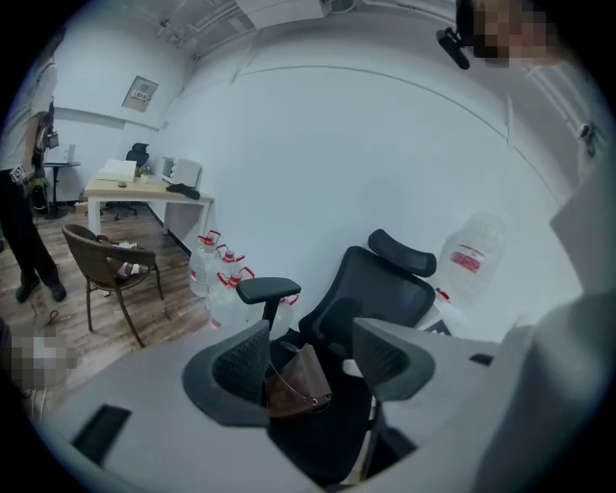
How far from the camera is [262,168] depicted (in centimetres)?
96.8

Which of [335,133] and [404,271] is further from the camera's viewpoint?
[335,133]

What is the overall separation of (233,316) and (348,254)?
75.0 cm

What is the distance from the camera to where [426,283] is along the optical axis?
0.625 metres

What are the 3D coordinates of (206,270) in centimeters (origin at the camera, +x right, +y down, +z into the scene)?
(-69.5, 16.5, 86.4)

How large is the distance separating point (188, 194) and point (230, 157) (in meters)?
0.475

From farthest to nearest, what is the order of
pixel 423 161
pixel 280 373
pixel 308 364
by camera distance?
pixel 423 161 > pixel 280 373 > pixel 308 364

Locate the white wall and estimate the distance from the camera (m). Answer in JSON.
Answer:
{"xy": [385, 145], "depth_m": 0.699}

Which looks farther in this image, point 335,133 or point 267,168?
point 267,168

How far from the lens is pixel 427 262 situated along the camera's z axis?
22.61 inches

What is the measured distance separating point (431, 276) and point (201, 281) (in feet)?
5.201

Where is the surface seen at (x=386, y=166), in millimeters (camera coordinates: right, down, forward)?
(449, -461, 717)

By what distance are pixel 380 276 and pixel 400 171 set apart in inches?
23.81

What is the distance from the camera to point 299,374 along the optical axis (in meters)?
0.329

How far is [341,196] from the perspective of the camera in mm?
824

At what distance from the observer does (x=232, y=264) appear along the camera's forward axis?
0.915m

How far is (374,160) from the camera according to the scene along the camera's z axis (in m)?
0.733

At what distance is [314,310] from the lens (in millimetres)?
695
